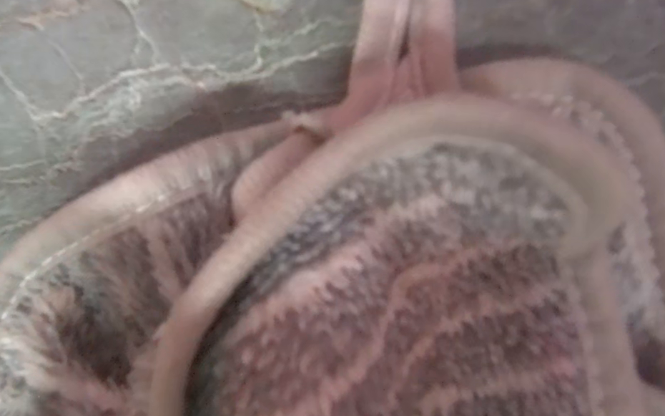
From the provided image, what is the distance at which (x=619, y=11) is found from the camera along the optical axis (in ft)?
0.365

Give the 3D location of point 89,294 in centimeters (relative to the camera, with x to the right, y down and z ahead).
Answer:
(-5.0, 1.6, 9.1)

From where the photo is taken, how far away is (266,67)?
99mm

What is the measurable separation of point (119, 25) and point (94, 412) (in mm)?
73

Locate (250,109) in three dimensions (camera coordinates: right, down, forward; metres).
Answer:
(-0.018, -0.019, 0.099)

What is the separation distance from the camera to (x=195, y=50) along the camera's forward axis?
0.319ft

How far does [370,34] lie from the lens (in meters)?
0.101

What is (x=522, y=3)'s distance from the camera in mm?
108

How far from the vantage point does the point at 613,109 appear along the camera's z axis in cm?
10.9

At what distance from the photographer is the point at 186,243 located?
92 mm

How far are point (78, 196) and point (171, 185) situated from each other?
0.020 metres

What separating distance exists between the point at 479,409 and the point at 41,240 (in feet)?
0.287

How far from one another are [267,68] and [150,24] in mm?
26

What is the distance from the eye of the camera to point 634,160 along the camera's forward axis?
110 mm

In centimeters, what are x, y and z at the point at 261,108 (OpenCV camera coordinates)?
(-1.5, -1.9, 9.9)

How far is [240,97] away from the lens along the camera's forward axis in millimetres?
98
